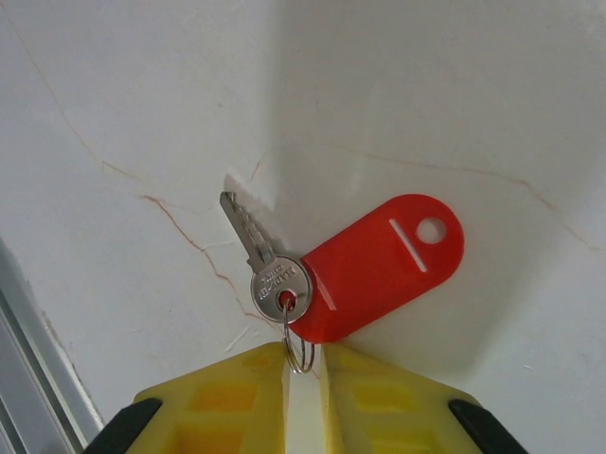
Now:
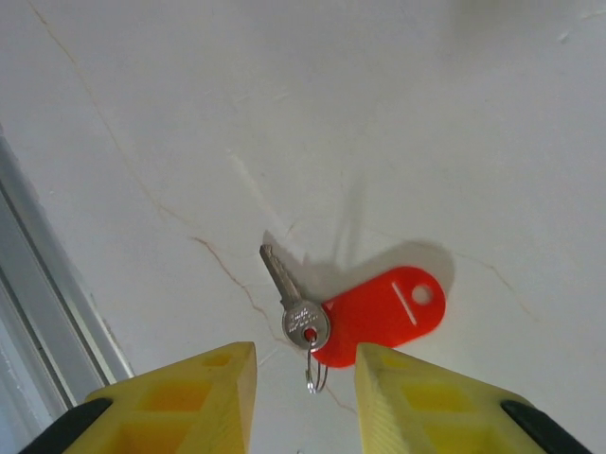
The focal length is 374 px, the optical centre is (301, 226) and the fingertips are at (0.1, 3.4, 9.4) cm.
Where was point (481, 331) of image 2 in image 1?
[517, 271]
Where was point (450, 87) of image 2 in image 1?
out of view
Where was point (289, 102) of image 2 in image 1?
[247, 10]
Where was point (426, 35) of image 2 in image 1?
out of view
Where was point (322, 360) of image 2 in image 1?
[305, 335]
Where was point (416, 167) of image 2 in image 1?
[410, 64]
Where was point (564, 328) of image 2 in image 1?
out of view
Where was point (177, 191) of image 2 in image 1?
[121, 141]
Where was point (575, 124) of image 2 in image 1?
out of view
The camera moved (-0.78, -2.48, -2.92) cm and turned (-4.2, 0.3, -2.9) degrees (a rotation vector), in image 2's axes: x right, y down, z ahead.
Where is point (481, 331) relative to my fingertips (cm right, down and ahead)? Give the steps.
Same point in image 1: (517, 271)
Lens distortion: small
Without the rotation = (517, 271) rotated by (4.2, -0.3, 2.9) degrees = (511, 254)
Shift in y = 254 - 331 = -77 px
Pixels from centre = 254 - 226 = 28 px
Depth = (focal length · move down - pixels from centre · move ahead) / shift = (374 · (-2.48) - 28 · (-2.92)) / (-77) = (-927.52 - (-81.76)) / (-77) = -845.76 / (-77) = 11.0 cm
Right of the camera = (x - centre x) · depth / focal length = (481 - 301) · 11.0 / 374 = 5.3 cm
Down from the camera = (y - centre y) · depth / focal length = (331 - 226) · 11.0 / 374 = 3.1 cm
Offset = (right, down, depth) - fingertips = (5.3, 3.1, 11.0) - (0.1, 3.4, 9.4) = (5.2, -0.3, 1.6) cm
Between the fingers? no
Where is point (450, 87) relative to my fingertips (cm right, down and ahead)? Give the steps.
Same point in image 1: out of view, so can't triangulate
Depth ≈ 10.7 cm
Right of the camera = (x - centre x) · depth / focal length = (450 - 301) · 10.7 / 374 = 4.3 cm
Down from the camera = (y - centre y) · depth / focal length = (87 - 226) · 10.7 / 374 = -4.0 cm
Offset = (right, down, depth) - fingertips = (4.3, -4.0, 10.7) - (0.1, 3.4, 9.4) = (4.2, -7.4, 1.3) cm
Between the fingers? no
